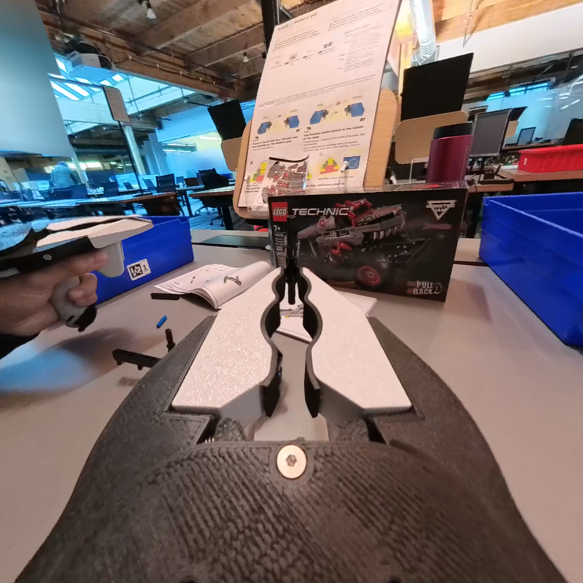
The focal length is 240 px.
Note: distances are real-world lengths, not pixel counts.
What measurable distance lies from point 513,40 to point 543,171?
5898 millimetres

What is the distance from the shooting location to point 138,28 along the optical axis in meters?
4.440

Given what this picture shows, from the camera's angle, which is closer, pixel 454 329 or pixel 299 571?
pixel 299 571

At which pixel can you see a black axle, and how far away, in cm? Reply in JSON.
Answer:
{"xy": [291, 271], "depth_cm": 14.3}

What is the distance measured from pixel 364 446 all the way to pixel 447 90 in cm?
173.2

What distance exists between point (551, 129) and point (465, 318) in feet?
23.339

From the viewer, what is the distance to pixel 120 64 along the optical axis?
4.690 meters

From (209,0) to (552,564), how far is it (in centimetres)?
621.8

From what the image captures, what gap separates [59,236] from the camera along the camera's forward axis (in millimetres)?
243

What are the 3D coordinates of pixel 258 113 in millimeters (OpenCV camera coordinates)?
(-75, -403, 555)

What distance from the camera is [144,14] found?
410.7 centimetres

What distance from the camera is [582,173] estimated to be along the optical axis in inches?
43.63

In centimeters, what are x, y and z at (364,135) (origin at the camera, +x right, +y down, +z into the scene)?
(13.1, -27.8, 43.6)

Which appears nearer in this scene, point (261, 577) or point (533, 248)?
point (261, 577)

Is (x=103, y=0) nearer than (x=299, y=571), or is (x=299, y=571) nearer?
(x=299, y=571)

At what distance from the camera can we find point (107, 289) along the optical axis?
42.4cm

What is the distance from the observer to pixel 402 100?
1300mm

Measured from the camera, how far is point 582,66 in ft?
14.543
